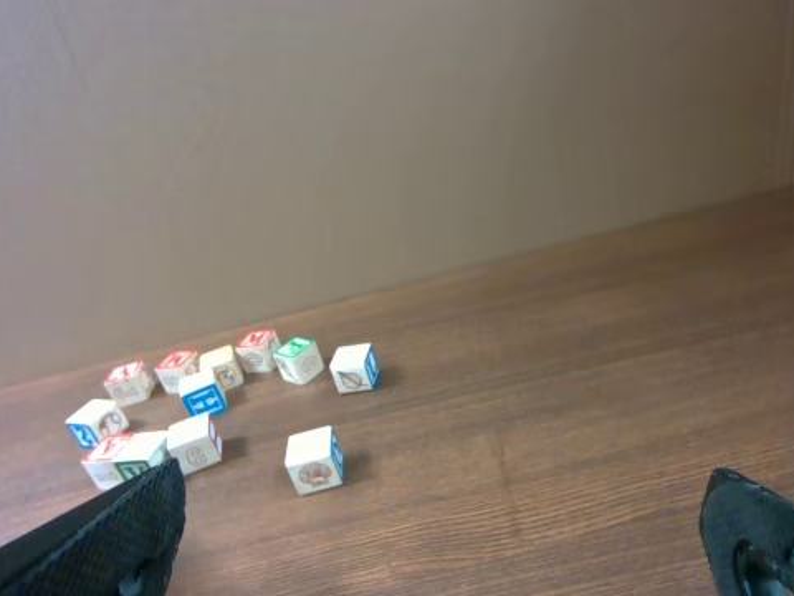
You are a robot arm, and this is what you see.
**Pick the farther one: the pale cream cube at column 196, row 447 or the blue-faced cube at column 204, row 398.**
The farther one is the blue-faced cube.

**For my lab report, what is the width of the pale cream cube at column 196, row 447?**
Probably around 35 millimetres.

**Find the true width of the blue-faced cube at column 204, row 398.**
Something like 34 millimetres.

